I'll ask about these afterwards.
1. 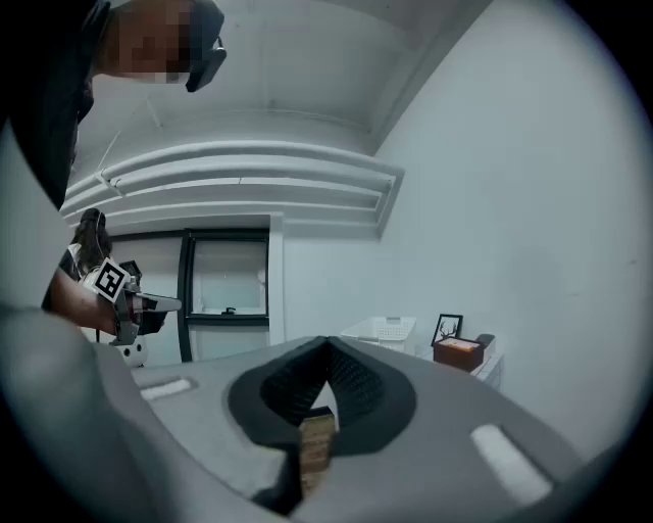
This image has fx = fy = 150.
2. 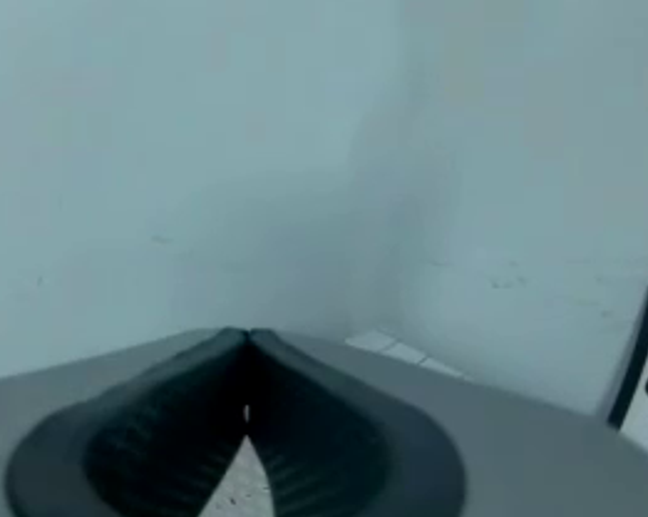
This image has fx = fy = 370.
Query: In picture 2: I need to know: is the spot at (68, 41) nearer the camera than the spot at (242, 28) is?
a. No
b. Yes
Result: b.
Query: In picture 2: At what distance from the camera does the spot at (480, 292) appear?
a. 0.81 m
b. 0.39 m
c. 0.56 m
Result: c.
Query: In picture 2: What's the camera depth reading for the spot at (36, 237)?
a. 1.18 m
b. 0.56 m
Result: b.
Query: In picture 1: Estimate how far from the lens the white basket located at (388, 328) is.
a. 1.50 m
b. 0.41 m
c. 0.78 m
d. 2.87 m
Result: c.
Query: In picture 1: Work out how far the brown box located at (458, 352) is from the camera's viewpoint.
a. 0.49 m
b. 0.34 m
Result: a.
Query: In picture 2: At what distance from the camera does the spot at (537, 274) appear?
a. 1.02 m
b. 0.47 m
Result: b.
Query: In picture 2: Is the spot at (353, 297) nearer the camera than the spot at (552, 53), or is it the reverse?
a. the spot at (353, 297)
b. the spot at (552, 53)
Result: b.
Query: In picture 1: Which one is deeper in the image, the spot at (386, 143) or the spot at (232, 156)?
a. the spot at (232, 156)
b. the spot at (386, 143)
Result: b.
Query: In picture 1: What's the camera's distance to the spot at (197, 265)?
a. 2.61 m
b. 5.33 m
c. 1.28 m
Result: c.
